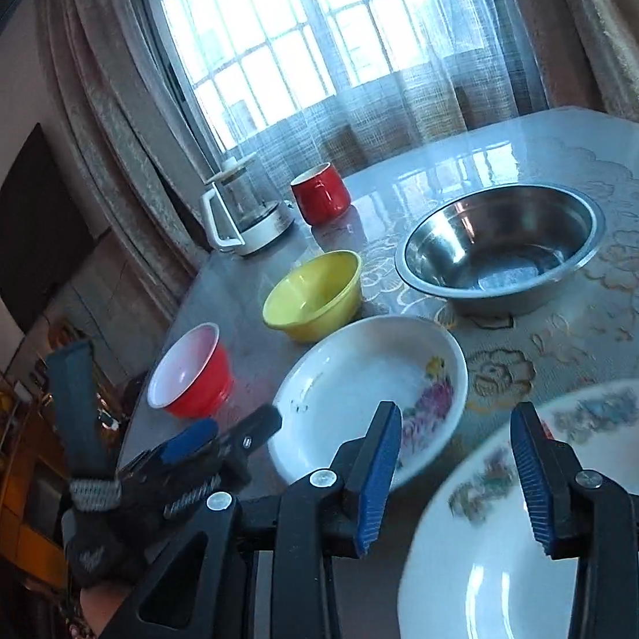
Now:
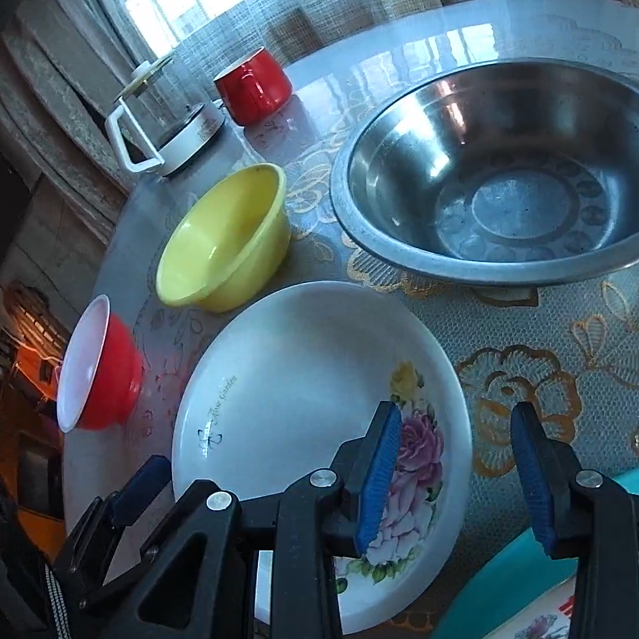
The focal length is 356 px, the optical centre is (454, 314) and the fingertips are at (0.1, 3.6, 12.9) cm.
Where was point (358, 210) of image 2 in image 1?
[412, 272]
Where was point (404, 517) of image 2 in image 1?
[428, 434]
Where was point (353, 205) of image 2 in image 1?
[409, 271]
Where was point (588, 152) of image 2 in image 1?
[545, 239]
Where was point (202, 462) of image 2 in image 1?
[292, 424]
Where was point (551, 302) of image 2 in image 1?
[520, 324]
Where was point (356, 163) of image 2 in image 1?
[410, 248]
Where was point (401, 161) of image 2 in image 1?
[436, 252]
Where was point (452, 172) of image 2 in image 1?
[467, 260]
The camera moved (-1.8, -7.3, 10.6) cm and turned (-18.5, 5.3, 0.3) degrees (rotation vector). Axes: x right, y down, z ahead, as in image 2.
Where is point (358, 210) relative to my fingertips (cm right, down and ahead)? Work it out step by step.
Match in image 1: (412, 272)
Lens distortion: too large to triangulate
Depth by eye ≈ 13.6 cm
Right of the camera ≈ -3.9 cm
Down from the camera ≈ -4.2 cm
Offset = (right, down, depth) - fingertips = (-3.9, -4.2, 13.6) - (0.1, 3.6, 12.9) = (-4.0, -7.8, 0.7) cm
Between the fingers? no
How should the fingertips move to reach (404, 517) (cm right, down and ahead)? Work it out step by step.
Match in image 1: (428, 434)
Lens distortion: too large to triangulate
Depth by eye ≈ 11.7 cm
Right of the camera ≈ -1.9 cm
Down from the camera ≈ 7.6 cm
Offset = (right, down, depth) - fingertips = (-1.9, 7.6, 11.7) - (0.1, 3.6, 12.9) = (-2.0, 4.0, -1.2) cm
Between the fingers? no
